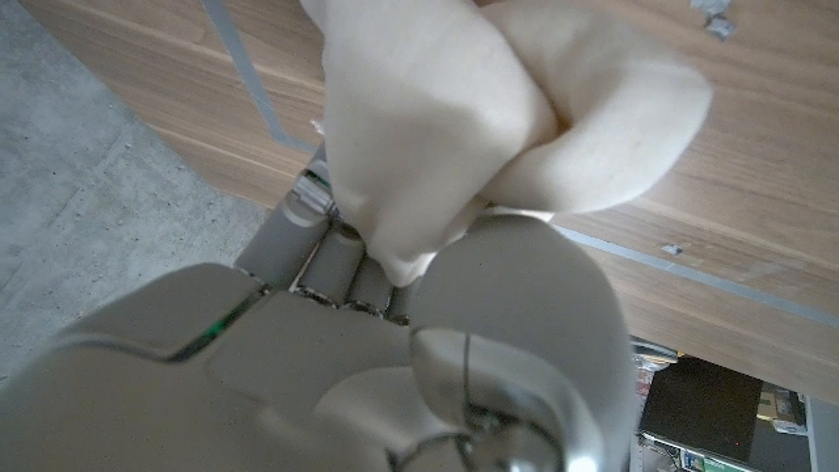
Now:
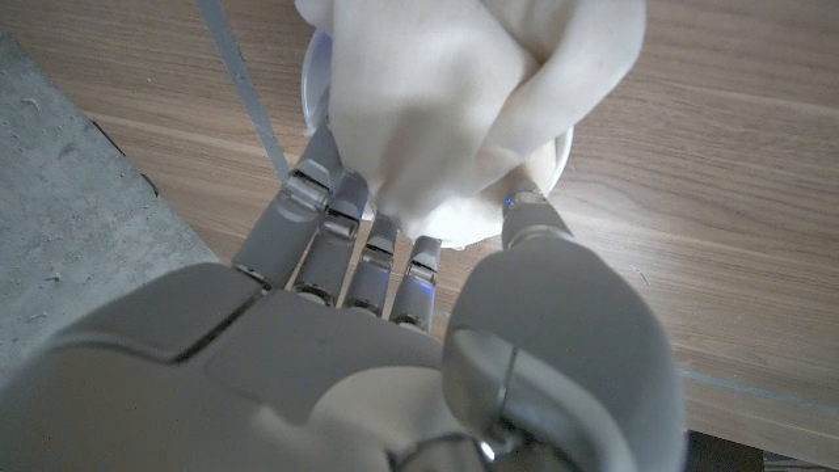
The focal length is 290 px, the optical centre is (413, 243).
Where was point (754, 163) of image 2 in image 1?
out of view
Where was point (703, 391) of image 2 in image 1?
[747, 316]
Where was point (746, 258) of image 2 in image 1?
out of view
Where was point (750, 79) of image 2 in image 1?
out of view
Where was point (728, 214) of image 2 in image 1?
out of view
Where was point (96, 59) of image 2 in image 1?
out of view
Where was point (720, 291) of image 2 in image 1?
out of view
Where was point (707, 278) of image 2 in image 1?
out of view
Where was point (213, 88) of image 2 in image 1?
out of view
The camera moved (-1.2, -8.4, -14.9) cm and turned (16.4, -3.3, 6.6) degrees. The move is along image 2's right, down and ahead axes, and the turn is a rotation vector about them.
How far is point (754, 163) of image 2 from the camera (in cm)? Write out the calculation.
Match in image 1: out of view, so can't triangulate
Depth by eye ≈ 17.9 cm
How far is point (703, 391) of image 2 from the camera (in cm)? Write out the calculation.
Match in image 1: (747, 316)
Lens distortion: small, but non-square pixels can throw off triangulation
Depth by eye ≈ 44.3 cm
